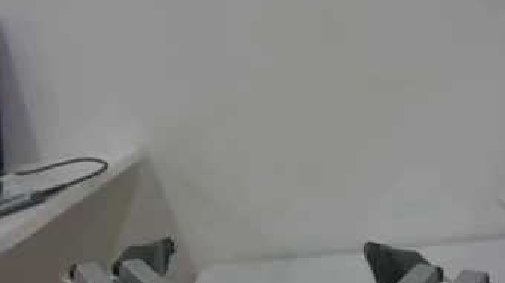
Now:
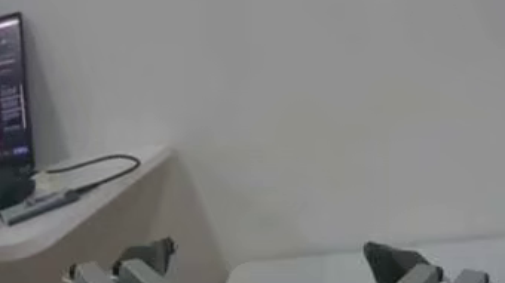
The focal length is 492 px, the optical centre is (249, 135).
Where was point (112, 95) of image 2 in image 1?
[83, 98]
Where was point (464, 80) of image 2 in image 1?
[425, 91]
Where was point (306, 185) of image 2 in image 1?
[273, 190]
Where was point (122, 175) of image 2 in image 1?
[90, 177]
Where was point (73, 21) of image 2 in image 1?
[46, 23]
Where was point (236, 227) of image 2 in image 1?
[205, 230]
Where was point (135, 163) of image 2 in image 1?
[104, 166]
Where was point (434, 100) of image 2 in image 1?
[397, 109]
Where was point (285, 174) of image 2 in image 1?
[253, 178]
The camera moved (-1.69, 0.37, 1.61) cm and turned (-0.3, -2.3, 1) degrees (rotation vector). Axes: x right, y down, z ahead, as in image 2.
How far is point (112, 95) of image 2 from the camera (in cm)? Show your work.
In image 1: (83, 98)
Lens distortion: small
With the camera's turn undone = (83, 98) rotated by (0.3, 2.3, -1) degrees = (104, 99)
Shift in x = 104 - 112 = -8 px, too small to triangulate
Estimated depth ~ 81.7 cm
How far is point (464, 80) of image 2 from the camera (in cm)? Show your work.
In image 1: (425, 91)
Lens distortion: small
With the camera's turn undone = (425, 91) rotated by (0.3, 2.3, -1) degrees = (447, 84)
Shift in x = 447 - 464 = -17 px
Pixels from centre = 447 - 249 = 198 px
Depth = (focal length * move right - pixels from centre * move ahead) / shift = (492 * (-1.69) - 198 * 1.61) / (-17) = (-831.48 - 318.78) / (-17) = -1150.26 / (-17) = 67.7 cm
